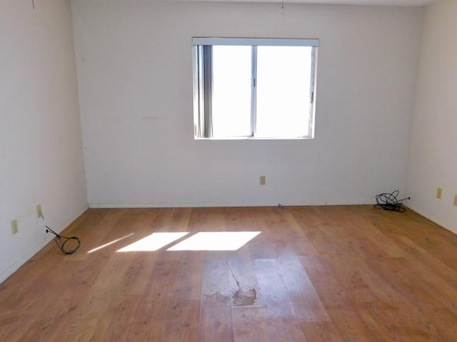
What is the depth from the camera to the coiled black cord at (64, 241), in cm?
306.9
